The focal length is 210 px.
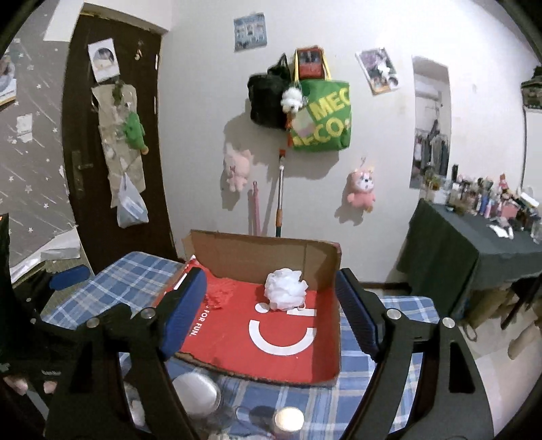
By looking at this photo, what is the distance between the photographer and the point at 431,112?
2.856ft

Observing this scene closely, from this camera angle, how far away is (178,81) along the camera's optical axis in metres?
1.17

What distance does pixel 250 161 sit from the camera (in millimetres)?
1255

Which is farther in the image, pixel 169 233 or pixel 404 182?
pixel 169 233

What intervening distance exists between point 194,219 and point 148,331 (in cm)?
158.7

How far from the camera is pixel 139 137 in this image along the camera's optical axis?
104.7 cm

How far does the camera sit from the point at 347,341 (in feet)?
1.10

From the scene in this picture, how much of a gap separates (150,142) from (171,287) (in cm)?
128.3

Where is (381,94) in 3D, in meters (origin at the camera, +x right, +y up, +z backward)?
(0.649, 0.706, -0.933)

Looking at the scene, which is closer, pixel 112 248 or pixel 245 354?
pixel 245 354

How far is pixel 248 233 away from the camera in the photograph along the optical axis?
148.5cm

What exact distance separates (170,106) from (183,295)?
1587 millimetres

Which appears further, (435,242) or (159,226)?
(159,226)

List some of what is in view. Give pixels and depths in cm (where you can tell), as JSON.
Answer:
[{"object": "blue plaid table", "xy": [128, 277], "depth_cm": 50.4}, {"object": "open cardboard box", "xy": [264, 254], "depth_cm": 47.3}, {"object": "dark door", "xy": [101, 169], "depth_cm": 89.3}, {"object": "white-lidded jar", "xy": [196, 392]}, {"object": "dark-clothed side table", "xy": [474, 244]}, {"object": "white mesh puff", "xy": [285, 289]}]

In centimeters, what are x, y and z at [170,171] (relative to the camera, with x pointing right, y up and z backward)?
(-75.7, 34.2, -145.1)

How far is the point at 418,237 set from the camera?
3.436ft

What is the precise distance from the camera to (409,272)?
1.11 meters

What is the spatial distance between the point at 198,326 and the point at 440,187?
1.43 meters
